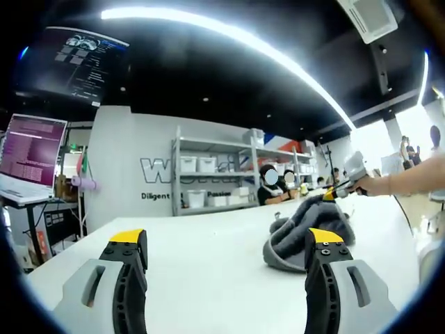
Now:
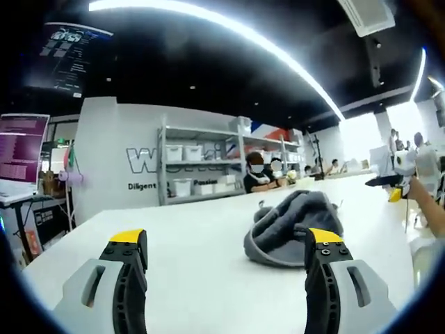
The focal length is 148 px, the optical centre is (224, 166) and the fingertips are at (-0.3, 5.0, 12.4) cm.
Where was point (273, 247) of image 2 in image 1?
[290, 254]
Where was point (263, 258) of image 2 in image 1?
[281, 264]
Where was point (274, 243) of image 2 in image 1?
[291, 251]
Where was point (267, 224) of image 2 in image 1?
[284, 233]
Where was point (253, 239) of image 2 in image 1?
[272, 247]
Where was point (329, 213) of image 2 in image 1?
[341, 223]
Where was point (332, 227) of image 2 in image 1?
[343, 235]
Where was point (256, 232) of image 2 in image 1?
[274, 241]
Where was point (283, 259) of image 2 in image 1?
[299, 265]
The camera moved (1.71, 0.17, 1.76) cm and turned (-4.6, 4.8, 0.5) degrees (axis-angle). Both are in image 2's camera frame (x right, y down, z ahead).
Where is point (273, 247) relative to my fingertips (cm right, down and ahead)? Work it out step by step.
Same point in image 1: (290, 254)
Lens distortion: too large to triangulate
Depth by eye ≈ 22.8 cm
Right of the camera ≈ 8.8 cm
Down from the camera ≈ 14.6 cm
From the fingertips = (right, down, depth) - fingertips = (8.8, 14.6, 22.8) - (-0.3, 5.0, 12.4) = (9.1, 9.6, 10.4) cm
If I closed now, would that point be between the fingertips? no
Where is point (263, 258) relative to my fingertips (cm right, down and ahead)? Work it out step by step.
Same point in image 1: (281, 264)
Lens distortion: too large to triangulate
Depth by eye ≈ 18.7 cm
Right of the camera ≈ 5.9 cm
Down from the camera ≈ 13.9 cm
From the fingertips = (right, down, depth) - fingertips = (5.9, 13.9, 18.7) - (-0.3, 5.0, 12.4) = (6.2, 8.9, 6.3) cm
If I closed now, would that point be between the fingertips? no
